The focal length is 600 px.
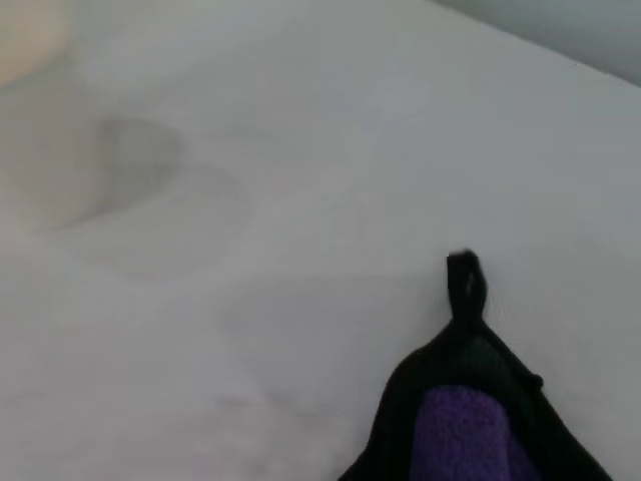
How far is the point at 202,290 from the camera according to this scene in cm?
24.9

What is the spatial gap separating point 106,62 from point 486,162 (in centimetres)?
23.0

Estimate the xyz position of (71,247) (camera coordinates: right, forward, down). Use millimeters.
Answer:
(-113, 269, 2)

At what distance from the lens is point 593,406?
0.21 meters

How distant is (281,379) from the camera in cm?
22.1

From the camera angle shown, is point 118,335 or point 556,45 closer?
point 118,335

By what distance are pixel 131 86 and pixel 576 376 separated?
27.4 centimetres

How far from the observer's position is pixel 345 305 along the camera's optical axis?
24.0 centimetres

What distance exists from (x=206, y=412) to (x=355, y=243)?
0.09 meters

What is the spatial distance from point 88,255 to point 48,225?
29 millimetres

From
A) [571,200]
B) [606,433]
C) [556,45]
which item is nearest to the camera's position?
[606,433]

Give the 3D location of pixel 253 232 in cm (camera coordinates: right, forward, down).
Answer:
(-3.3, 26.8, -0.4)

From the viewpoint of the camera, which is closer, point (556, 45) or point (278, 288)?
point (278, 288)

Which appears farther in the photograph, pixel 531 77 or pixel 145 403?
pixel 531 77

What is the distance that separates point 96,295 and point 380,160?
14.2cm

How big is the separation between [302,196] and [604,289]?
133 mm

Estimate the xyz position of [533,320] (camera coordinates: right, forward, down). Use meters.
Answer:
(0.078, 0.231, 0.030)

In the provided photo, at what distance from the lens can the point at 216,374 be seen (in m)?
0.22

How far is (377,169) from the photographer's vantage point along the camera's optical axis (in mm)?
290

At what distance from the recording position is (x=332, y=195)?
28.0 cm

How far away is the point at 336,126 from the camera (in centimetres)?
31.3

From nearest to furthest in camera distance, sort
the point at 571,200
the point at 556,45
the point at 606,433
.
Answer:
the point at 606,433, the point at 571,200, the point at 556,45

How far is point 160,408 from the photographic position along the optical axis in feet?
0.71
